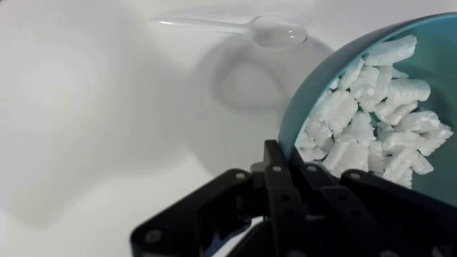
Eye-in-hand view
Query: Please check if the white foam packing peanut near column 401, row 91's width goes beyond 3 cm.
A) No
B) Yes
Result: A
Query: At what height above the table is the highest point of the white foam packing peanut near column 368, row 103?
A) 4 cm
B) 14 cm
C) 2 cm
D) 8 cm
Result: D
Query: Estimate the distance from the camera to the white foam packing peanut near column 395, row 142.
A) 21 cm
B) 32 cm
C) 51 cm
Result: A
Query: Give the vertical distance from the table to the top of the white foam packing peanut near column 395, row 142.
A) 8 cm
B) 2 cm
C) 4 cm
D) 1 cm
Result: A
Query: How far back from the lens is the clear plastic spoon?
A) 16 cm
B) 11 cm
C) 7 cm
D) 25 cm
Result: D
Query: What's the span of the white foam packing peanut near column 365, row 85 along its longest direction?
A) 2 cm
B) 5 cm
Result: A
